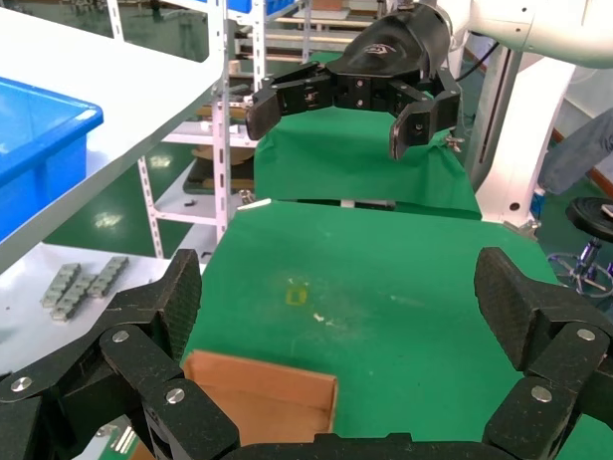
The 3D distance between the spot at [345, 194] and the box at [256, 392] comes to 100 cm.
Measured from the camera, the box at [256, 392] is 54 cm away.
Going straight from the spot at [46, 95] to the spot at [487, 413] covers 59 cm.
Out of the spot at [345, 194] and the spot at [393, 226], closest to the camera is the spot at [393, 226].
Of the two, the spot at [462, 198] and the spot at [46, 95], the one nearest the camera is the spot at [46, 95].
